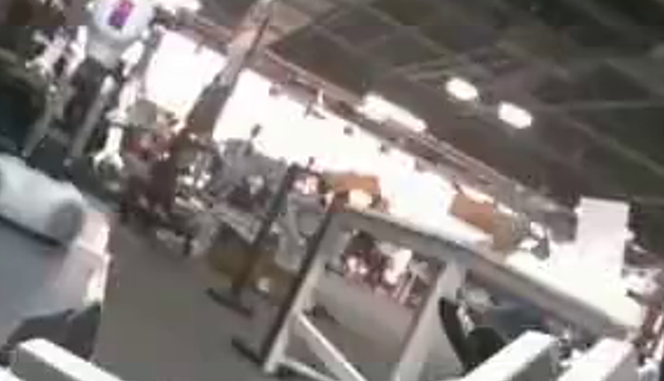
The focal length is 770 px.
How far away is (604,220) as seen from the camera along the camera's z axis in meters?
2.050

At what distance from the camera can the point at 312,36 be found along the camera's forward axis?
5.482 m

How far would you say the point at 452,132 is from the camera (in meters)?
5.616

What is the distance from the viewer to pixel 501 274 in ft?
6.566

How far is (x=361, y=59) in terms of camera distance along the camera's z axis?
5546 mm

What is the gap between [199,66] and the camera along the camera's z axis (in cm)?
518.1
